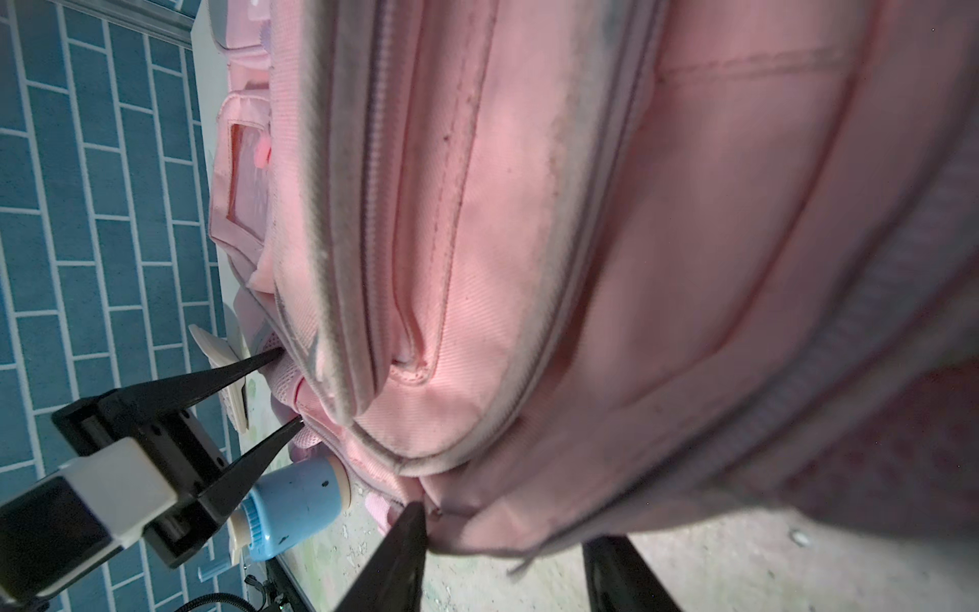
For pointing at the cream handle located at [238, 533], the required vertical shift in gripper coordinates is down.
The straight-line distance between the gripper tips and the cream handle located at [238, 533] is 26.5 centimeters.
